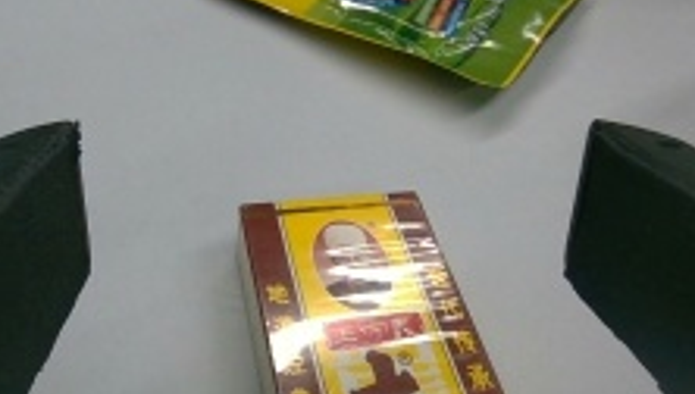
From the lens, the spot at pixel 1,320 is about 7.5 centimetres away.
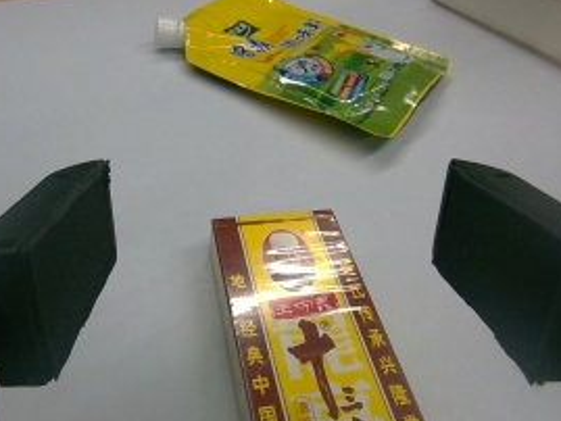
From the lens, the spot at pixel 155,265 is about 21.0 centimetres away.
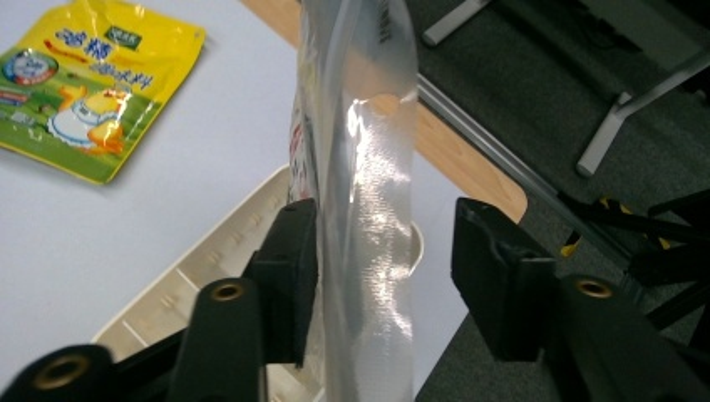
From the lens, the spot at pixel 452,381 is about 107.6 centimetres away.
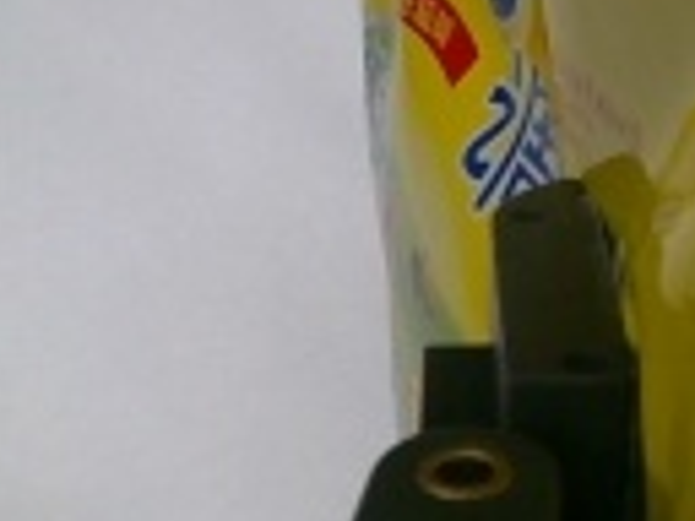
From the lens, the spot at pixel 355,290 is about 38.2 centimetres away.
